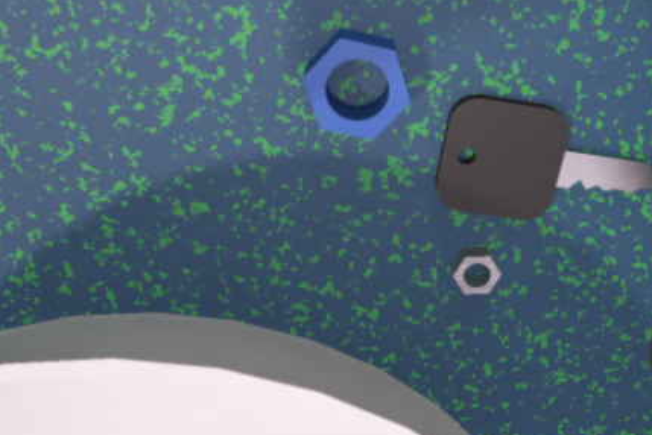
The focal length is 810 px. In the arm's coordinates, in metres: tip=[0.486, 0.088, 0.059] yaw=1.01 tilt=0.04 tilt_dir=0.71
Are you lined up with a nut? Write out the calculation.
Nut: at (347, 113)
Where the gripper would land: (329, 109)
Gap right in the image ≈ 0.004 m
Gap up in the image ≈ -0.002 m
Image right, in the arm's axes = (cos(yaw), sin(yaw)) = (cos(1.01), sin(1.01)) = (0.532, 0.847)
Image up, in the arm's axes = (-sin(yaw), cos(yaw)) = (-0.847, 0.532)
Move = gap right × image right + gap up × image up = 0.004 × (0.532, 0.847) + (-0.002) × (-0.847, 0.532) = (0.004, 0.002) m
New position = tip + move = (0.486, 0.088) + (0.004, 0.002) = (0.490, 0.090) m
Length of the move = √(0.004² + 0.002²) = 0.004 m
Lined up (within 0.02 m)? 0.004 < 0.02, so yes
